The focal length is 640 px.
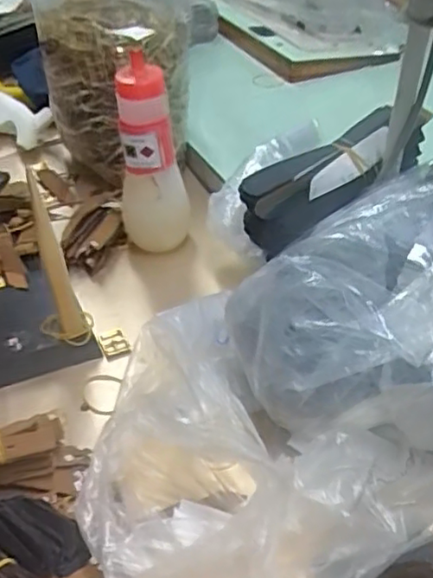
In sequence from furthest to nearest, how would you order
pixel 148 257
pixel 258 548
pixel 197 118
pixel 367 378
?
pixel 197 118 → pixel 148 257 → pixel 367 378 → pixel 258 548

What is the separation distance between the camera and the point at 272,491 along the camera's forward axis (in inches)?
13.22

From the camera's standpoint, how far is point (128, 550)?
0.37 metres

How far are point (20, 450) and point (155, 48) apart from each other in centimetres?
43.5

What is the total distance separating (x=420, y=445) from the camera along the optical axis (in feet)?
1.39

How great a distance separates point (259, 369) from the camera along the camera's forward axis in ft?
1.45

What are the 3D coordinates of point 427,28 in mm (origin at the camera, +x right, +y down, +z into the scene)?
(150, -182, 482)

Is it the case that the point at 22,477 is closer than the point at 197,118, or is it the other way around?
the point at 22,477

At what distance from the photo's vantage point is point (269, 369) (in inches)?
17.23

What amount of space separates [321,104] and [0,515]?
0.74m

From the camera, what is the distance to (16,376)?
537 millimetres

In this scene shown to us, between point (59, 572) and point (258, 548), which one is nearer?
point (258, 548)

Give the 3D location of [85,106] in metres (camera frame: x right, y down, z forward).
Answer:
(-0.140, -0.190, 0.715)

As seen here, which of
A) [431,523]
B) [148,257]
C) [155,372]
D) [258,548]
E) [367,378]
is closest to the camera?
[258,548]

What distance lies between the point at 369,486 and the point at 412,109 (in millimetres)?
306

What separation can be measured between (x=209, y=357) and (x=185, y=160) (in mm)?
337

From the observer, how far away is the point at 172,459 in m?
0.45

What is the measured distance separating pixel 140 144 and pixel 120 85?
50 mm

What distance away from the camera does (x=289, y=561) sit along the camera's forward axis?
1.140ft

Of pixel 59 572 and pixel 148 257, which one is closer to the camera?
pixel 59 572

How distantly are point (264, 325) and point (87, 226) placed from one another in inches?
10.75

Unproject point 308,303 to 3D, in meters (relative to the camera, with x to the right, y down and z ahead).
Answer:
(0.064, 0.011, 0.444)

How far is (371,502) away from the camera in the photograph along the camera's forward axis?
365 mm
